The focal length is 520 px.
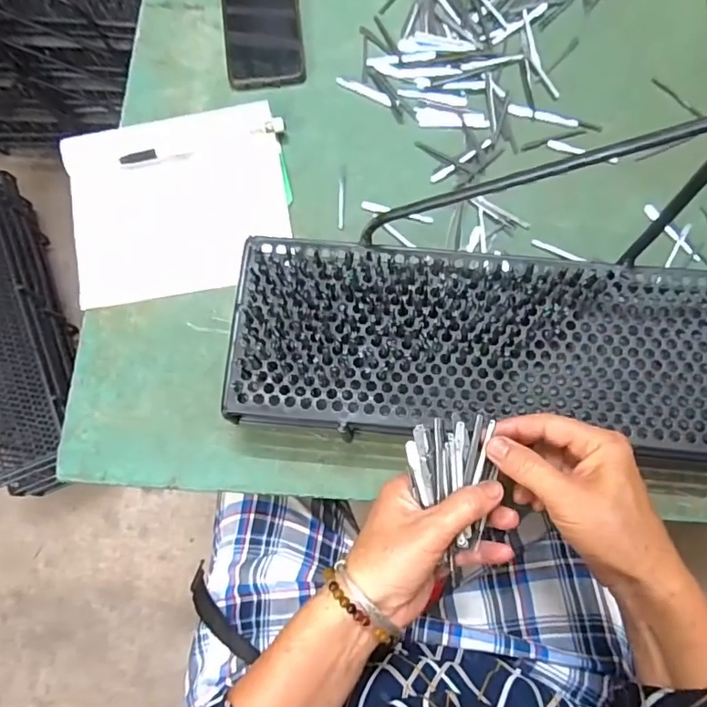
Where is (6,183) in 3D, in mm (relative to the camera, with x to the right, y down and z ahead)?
(-663, -321, 1097)

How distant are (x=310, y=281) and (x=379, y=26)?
32.4 centimetres

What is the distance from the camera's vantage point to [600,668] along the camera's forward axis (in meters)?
0.379

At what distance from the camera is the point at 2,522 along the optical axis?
3.484ft

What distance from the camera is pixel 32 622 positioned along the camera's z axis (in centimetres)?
102.8

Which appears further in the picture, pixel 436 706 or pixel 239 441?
pixel 239 441

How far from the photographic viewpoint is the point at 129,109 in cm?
56.1

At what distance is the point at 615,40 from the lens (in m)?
0.542

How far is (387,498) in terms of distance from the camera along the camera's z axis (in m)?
0.329

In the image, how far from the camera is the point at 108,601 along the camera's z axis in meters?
1.002

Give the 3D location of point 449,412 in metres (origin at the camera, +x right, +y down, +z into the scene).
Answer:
(0.072, 0.045, 0.377)

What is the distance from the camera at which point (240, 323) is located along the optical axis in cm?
40.8

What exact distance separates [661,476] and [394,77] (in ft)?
1.491

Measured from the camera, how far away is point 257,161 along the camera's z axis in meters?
0.528

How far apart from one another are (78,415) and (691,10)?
2.351ft

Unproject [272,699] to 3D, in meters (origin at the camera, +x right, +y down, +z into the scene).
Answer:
(-0.045, 0.196, 0.283)

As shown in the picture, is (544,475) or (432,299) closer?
(544,475)

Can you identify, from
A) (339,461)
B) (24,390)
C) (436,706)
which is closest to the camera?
(436,706)

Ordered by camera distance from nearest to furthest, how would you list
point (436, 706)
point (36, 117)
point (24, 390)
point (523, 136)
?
point (436, 706), point (523, 136), point (24, 390), point (36, 117)

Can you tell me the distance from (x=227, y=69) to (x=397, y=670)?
1.884 ft

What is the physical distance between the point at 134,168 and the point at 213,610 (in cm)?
41.5

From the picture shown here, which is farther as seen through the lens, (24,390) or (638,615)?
(24,390)

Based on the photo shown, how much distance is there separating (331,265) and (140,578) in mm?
885
